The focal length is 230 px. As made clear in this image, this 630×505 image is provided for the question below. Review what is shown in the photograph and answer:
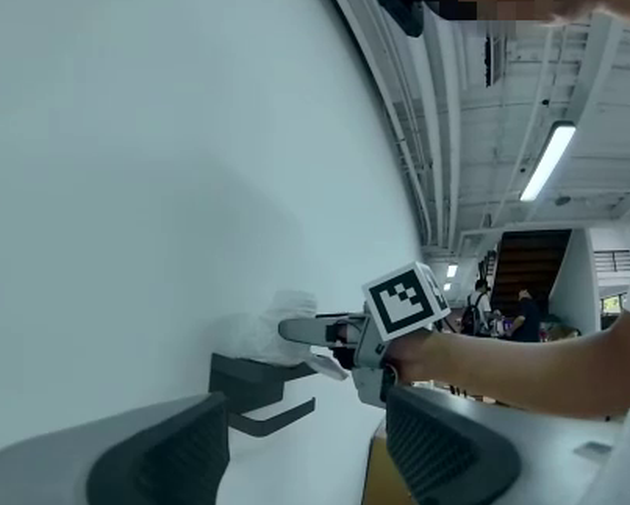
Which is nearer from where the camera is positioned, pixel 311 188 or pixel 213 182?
pixel 213 182

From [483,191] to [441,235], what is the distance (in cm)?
90.6

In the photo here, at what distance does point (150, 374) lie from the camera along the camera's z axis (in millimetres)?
198

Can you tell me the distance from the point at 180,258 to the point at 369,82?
68.52 inches

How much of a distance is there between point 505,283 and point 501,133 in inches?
126.72

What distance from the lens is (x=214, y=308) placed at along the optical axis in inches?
11.42

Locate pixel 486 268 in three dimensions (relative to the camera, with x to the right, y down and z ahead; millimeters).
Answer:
(3590, 247, 4360)

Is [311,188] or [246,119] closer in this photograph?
[246,119]

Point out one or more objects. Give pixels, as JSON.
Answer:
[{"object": "lit strip light", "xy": [549, 158]}]

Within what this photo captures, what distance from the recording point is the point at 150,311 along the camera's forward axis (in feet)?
0.702

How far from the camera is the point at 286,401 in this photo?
0.399 m

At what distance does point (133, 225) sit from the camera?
0.209m

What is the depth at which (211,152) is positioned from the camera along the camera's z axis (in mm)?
313

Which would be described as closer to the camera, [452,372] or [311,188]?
[452,372]

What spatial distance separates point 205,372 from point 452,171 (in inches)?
96.09

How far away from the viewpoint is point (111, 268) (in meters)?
0.184

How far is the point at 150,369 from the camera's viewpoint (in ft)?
0.655

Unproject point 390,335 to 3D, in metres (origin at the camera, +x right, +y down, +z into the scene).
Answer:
(0.076, 0.082, 0.222)
